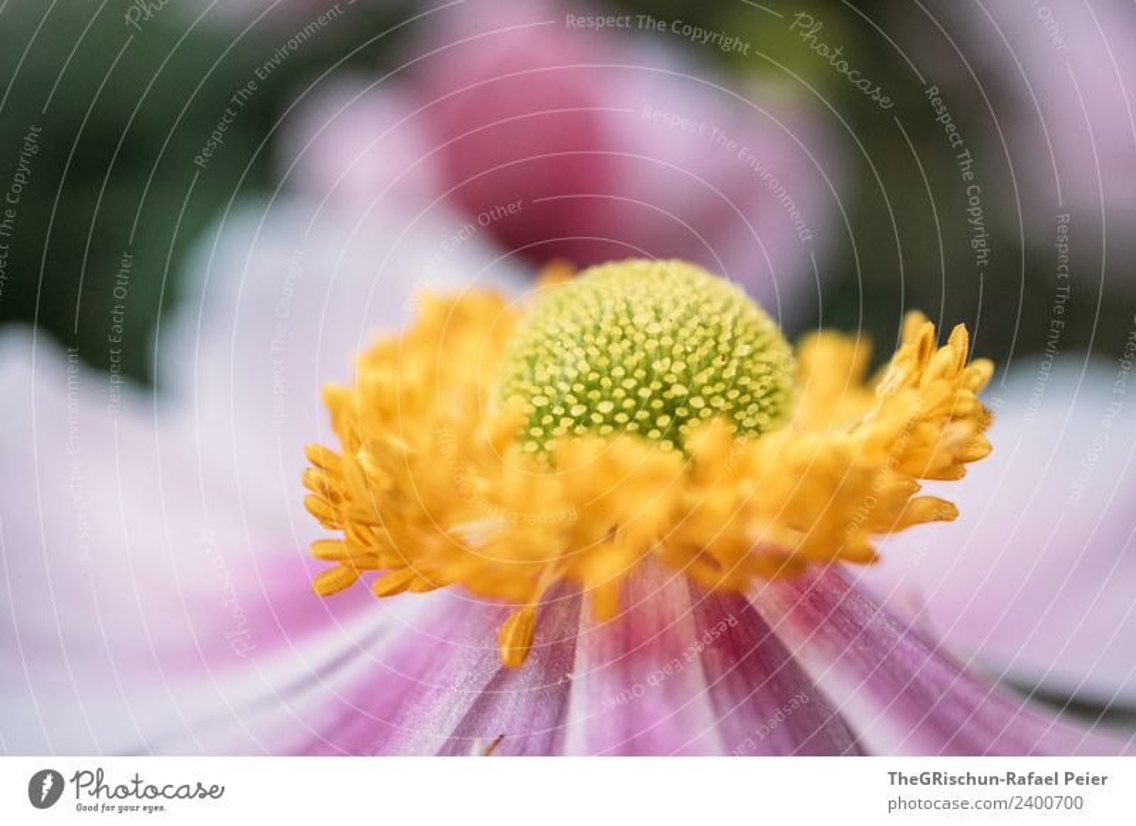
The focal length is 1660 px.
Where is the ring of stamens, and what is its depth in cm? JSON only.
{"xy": [616, 478], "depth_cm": 4.5}
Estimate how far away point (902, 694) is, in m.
0.049
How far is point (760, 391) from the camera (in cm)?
4.9
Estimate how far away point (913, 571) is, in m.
0.052
